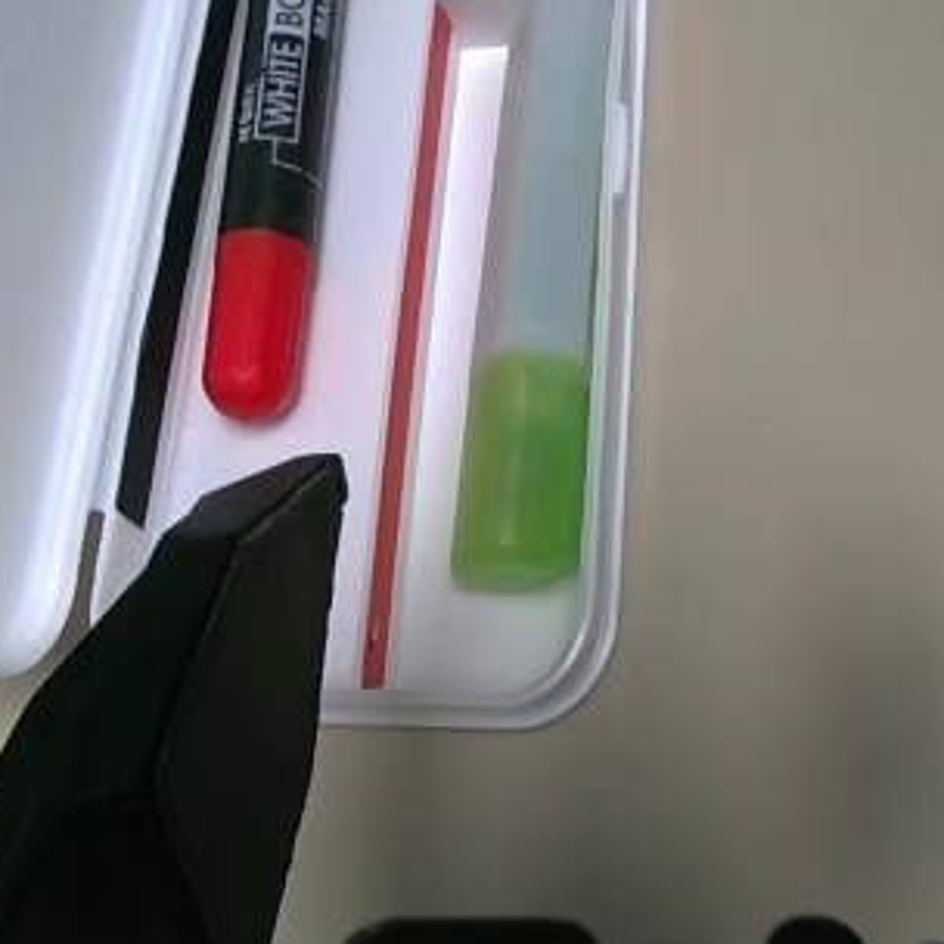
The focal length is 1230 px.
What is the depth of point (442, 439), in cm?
21.2
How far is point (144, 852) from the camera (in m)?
0.080
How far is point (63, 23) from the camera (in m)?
0.220
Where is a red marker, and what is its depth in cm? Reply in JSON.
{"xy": [265, 262], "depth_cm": 21.9}
